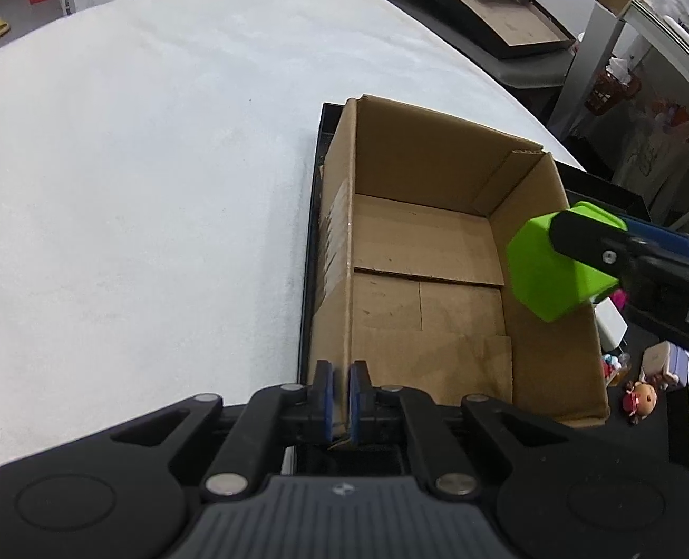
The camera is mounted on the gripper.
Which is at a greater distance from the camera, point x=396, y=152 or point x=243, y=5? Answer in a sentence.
Point x=243, y=5 is further away.
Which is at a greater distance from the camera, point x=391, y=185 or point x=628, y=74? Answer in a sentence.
Point x=628, y=74 is further away.
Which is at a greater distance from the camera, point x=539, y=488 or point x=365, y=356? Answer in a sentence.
Point x=365, y=356 is further away.
